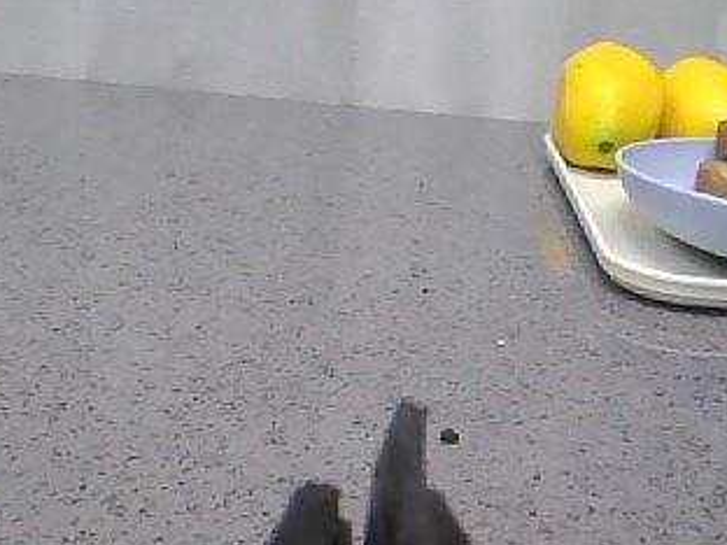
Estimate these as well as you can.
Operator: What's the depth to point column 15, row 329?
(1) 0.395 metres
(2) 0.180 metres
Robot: 1
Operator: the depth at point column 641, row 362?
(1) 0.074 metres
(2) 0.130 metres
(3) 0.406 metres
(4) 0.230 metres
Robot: 3
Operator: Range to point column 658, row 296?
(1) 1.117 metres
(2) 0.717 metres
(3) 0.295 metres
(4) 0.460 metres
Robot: 4
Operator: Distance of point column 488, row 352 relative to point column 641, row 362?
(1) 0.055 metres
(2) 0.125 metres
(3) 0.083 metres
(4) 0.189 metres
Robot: 1
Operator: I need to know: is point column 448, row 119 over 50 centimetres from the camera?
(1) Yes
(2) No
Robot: 1
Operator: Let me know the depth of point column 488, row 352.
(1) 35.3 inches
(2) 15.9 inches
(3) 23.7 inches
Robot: 2
